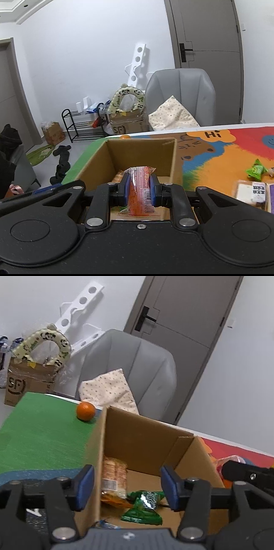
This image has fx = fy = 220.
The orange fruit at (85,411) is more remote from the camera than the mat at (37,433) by 9.5 cm.
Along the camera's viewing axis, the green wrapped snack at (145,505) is 26.1 cm out.
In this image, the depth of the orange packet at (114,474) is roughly 28.8 cm.
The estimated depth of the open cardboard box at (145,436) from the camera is 34.2 cm.
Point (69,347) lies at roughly 149.1 cm from the camera.
